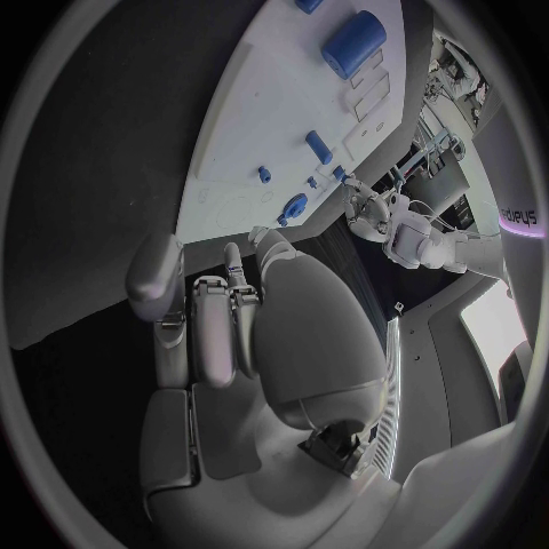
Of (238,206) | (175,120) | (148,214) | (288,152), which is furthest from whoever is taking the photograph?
(238,206)

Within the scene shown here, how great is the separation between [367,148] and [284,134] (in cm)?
27.2

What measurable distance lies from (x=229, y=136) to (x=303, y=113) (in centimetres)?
8.5

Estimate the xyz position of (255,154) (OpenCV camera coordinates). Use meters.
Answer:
(-0.016, -0.101, 0.144)

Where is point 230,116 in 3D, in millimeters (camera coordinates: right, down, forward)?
(-31, -99, 94)

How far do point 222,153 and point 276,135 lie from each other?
6.0 centimetres

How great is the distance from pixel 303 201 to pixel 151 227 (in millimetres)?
288

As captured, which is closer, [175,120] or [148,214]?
[175,120]

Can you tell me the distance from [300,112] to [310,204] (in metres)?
0.27

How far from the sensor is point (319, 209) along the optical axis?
0.48 meters

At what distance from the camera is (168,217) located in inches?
6.34

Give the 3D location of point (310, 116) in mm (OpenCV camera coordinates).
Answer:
(45, -142, 135)

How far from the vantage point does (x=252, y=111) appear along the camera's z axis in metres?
0.10

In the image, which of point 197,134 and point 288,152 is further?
point 288,152

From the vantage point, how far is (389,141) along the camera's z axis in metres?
0.31

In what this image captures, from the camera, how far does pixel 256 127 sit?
0.12 m

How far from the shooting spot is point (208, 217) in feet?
0.66

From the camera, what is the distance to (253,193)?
0.717 ft

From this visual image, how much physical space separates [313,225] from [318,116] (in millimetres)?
487

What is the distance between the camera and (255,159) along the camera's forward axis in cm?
15.0

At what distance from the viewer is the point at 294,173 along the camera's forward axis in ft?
0.73

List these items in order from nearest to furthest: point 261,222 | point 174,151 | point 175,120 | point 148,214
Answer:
point 175,120 < point 174,151 < point 148,214 < point 261,222

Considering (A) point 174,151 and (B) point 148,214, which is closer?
(A) point 174,151
